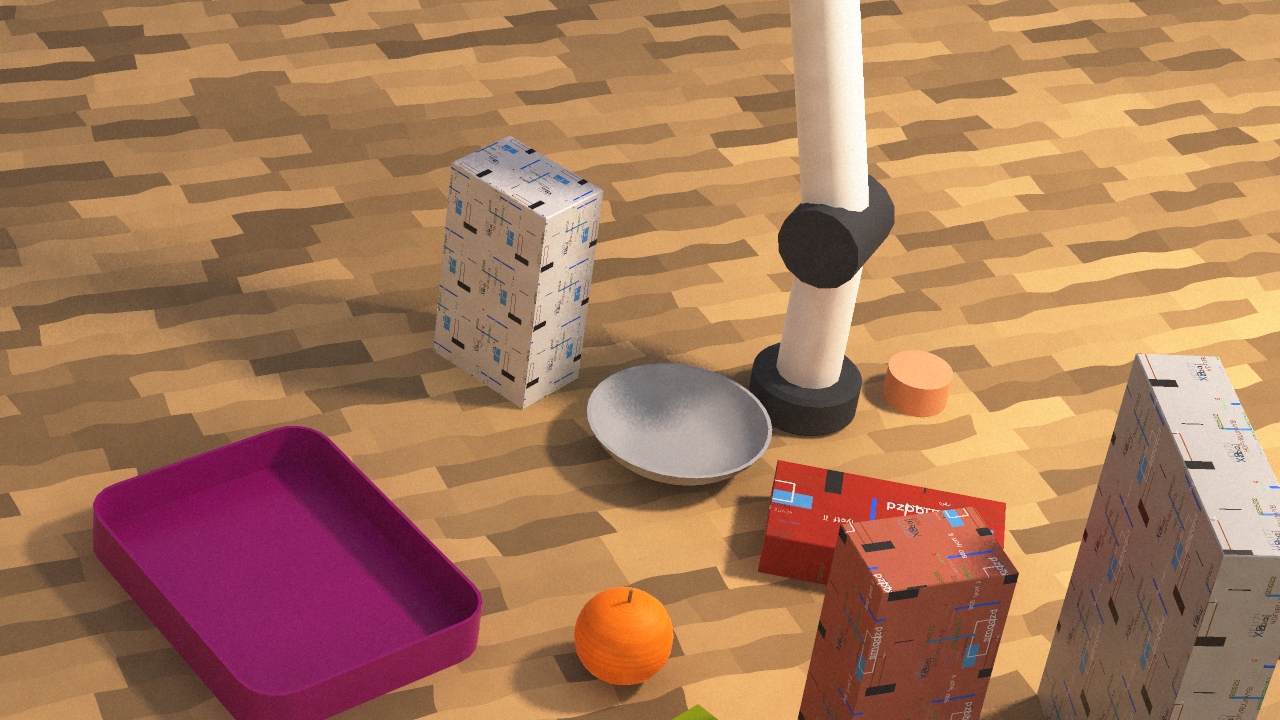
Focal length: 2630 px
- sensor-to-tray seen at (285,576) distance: 6 ft
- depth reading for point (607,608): 6 ft
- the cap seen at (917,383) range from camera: 7 ft
